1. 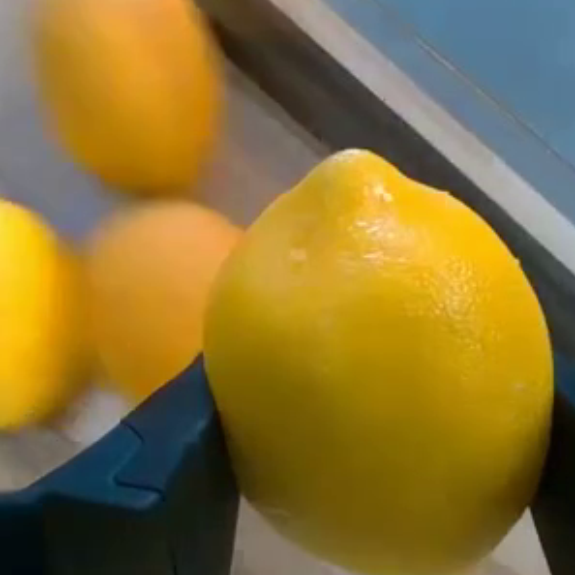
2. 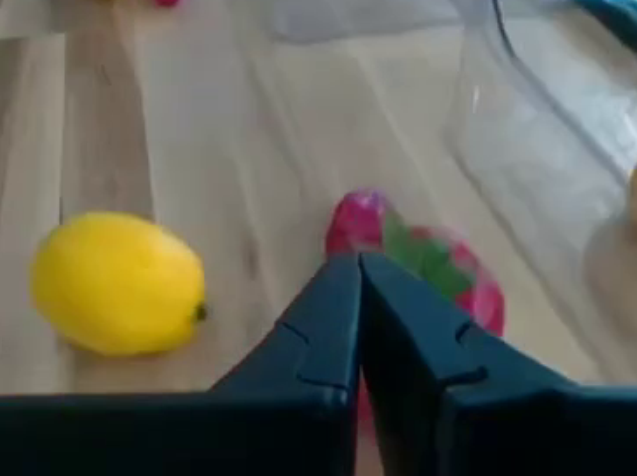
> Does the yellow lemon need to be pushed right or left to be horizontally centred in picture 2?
right
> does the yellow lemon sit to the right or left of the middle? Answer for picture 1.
right
